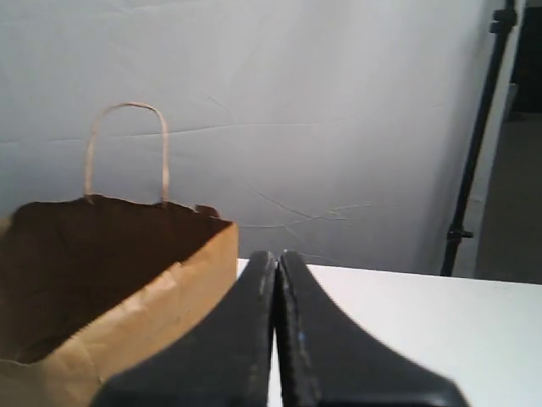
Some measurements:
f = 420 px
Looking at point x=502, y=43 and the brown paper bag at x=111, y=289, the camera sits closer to the brown paper bag at x=111, y=289.
